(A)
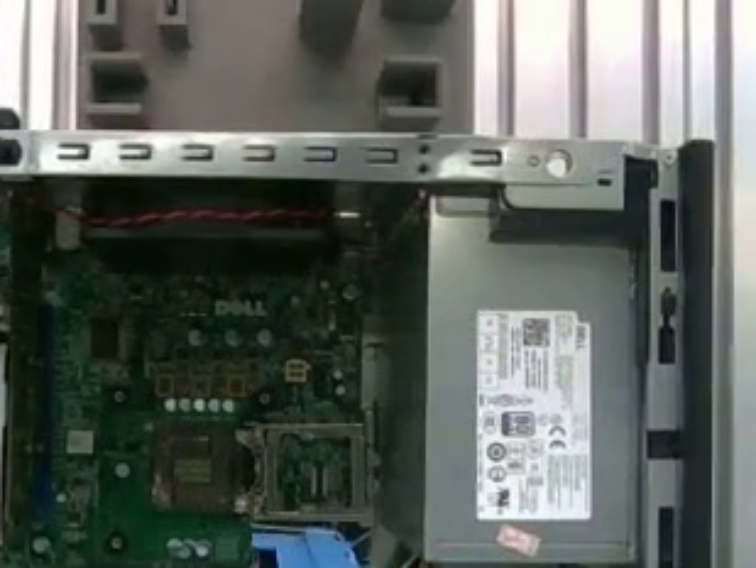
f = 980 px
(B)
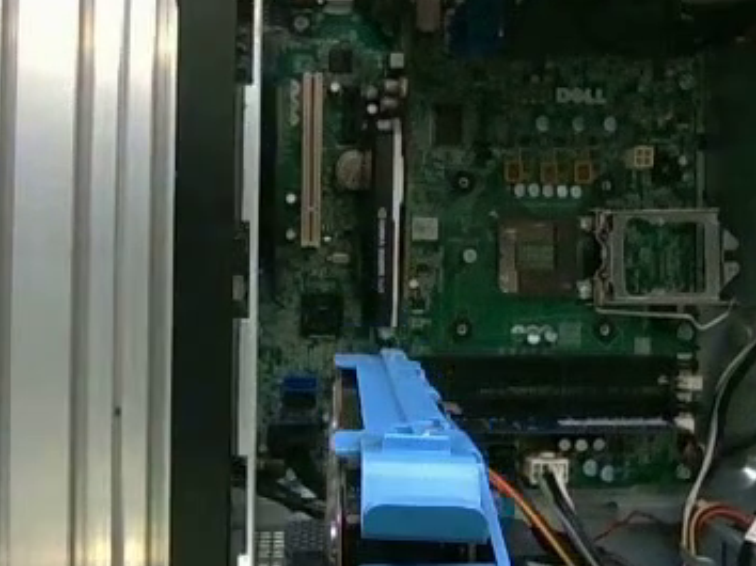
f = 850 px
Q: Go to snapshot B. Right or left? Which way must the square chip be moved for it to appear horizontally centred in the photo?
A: left
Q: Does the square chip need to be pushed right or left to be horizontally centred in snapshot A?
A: right
